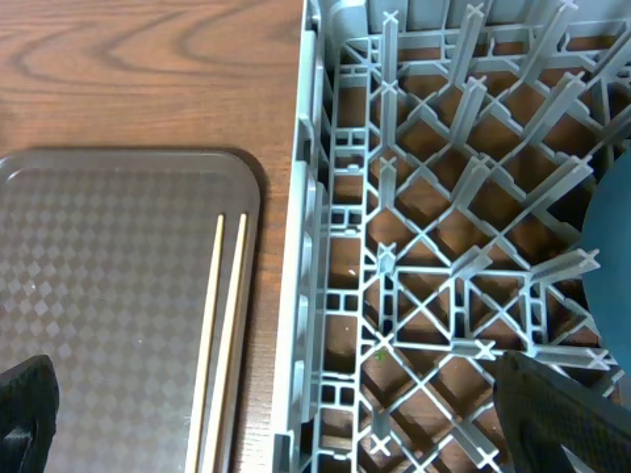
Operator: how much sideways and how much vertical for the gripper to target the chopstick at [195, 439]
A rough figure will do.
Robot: 0.07 meters to the left; 0.21 meters down.
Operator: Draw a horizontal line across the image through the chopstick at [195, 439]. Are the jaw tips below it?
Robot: No.
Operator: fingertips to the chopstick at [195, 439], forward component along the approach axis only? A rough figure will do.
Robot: 0.16 meters.
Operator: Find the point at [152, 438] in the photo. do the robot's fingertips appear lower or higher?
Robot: Higher.
